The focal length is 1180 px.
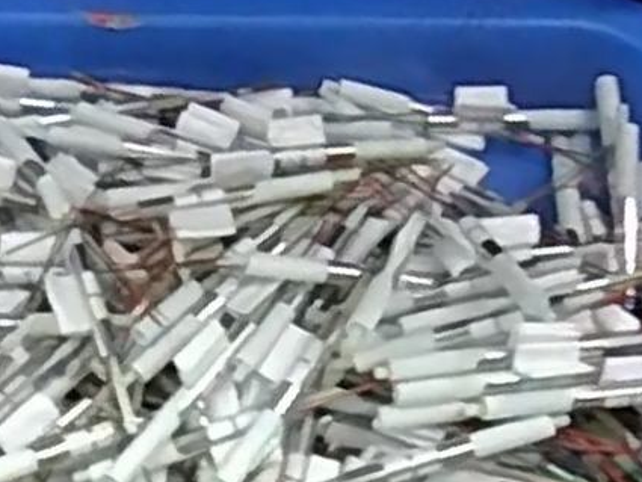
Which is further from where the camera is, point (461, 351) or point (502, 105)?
point (502, 105)

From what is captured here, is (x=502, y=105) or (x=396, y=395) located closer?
(x=396, y=395)

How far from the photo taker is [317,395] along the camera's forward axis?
10.16 inches

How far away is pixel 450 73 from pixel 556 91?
28 mm

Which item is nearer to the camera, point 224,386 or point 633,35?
point 224,386

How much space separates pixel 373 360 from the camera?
0.260 metres

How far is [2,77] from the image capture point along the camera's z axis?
1.012 ft

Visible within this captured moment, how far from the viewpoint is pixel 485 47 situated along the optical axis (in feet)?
1.055

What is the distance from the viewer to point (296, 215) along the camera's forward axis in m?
0.284

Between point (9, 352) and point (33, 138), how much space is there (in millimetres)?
68

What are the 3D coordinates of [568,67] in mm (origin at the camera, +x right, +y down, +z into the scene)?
(65, -45, 320)

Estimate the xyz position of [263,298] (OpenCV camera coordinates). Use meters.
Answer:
(-0.013, 0.013, 0.268)

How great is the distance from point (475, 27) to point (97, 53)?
0.331ft

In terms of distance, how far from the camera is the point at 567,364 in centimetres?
25.8

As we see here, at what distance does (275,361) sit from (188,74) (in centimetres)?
9.9

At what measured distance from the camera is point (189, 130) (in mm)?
302

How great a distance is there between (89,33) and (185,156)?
4.6 cm

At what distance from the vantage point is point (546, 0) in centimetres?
31.8

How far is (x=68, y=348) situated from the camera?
0.262 meters

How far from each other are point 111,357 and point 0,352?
0.024 metres

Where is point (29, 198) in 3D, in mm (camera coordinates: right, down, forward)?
(-72, -11, 290)
